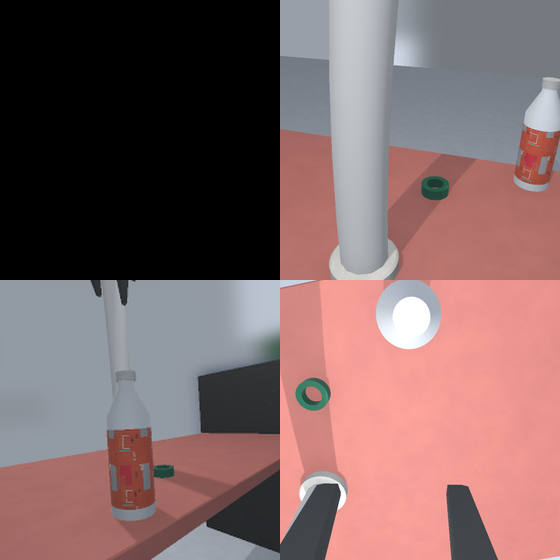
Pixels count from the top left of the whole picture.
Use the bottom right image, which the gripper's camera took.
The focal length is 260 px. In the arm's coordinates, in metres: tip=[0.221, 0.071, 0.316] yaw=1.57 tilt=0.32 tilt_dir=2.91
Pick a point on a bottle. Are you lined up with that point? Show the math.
Bottle: at (408, 314)
Spot straight below the gripper: (397, 350)
Offset right in the picture ≈ 0.012 m
Offset up in the picture ≈ 0.059 m
Picture right, in the arm's axes = (cos(yaw), sin(yaw)) = (cos(1.57), sin(1.57)) = (0.001, 1.000)
Picture up, in the arm's axes = (-sin(yaw), cos(yaw)) = (-1.000, 0.001)
Move = offset right × picture right + offset up × picture up = 0.012 × (0.001, 1.000) + 0.059 × (-1.000, 0.001) = (-0.059, 0.012) m
Target = tip + move = (0.221, 0.071) + (-0.059, 0.012) = (0.162, 0.083) m
Distance to move = √((-0.059)² + 0.012²) = 0.060 m
Lined up (within 0.02 m)? 0.060 ≥ 0.02, so no
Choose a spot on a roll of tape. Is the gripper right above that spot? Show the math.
Roll of tape: at (309, 402)
Spot straight below the gripper: (397, 350)
Offset right in the picture ≈ -0.150 m
Offset up in the picture ≈ -0.080 m
Picture right, in the arm's axes = (cos(yaw), sin(yaw)) = (cos(1.57), sin(1.57)) = (0.001, 1.000)
Picture up, in the arm's axes = (-sin(yaw), cos(yaw)) = (-1.000, 0.001)
Move = offset right × picture right + offset up × picture up = -0.150 × (0.001, 1.000) + (-0.080) × (-1.000, 0.001) = (0.080, -0.150) m
Target = tip + move = (0.221, 0.071) + (0.080, -0.150) = (0.301, -0.079) m
Distance to move = √(0.080² + (-0.150)²) = 0.170 m
Lined up (within 0.02 m)? 0.170 ≥ 0.02, so no
